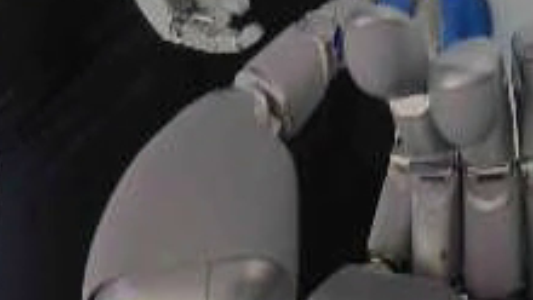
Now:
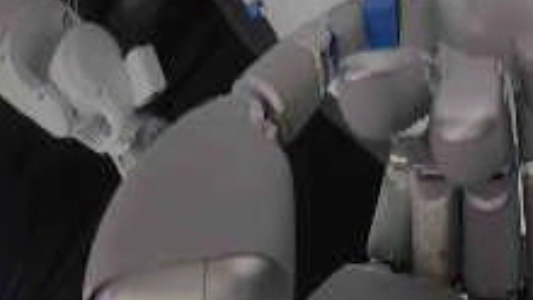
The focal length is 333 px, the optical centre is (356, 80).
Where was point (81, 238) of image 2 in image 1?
[76, 80]
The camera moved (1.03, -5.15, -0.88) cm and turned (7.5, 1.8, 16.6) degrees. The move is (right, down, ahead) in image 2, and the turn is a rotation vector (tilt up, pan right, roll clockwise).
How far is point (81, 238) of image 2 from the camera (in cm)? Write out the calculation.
In image 1: (76, 80)
Lens distortion: too large to triangulate
Depth: about 105.7 cm
